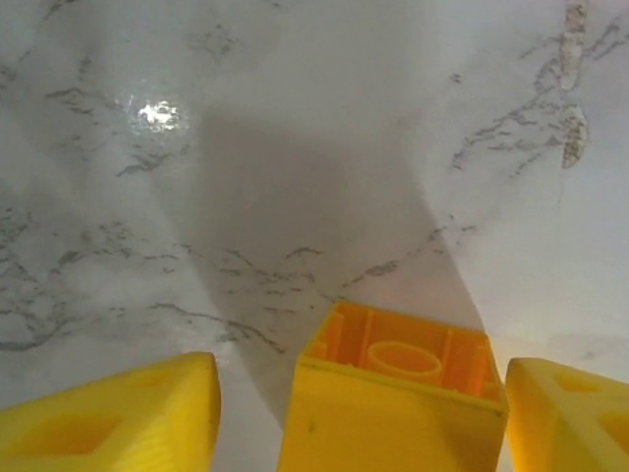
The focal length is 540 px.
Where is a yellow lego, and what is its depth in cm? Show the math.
Pixel: (388, 419)
Edges: (290, 397), (504, 432)
Size in pixels = sqrt((504 - 290)**2 + (432 - 397)**2) = 217 px
Real size ~ 3.1 cm
Depth = focal length * real size / size in pixels = 540 * 3.1 / 217 = 7.7 cm
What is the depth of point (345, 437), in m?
0.078
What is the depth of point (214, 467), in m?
0.116
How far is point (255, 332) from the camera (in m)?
0.114
